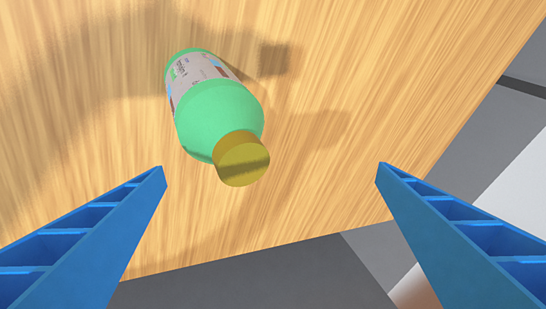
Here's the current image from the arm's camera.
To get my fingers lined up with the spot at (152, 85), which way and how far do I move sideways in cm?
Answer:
10.6 left
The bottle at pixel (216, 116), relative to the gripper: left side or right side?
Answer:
left
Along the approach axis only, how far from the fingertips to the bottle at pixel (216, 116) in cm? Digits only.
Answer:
2.8
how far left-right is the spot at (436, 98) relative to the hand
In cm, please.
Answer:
29.4 right
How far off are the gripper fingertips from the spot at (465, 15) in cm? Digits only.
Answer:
39.8
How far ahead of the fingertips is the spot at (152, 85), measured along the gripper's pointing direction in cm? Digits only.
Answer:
12.0
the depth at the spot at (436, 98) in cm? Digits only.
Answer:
41.8
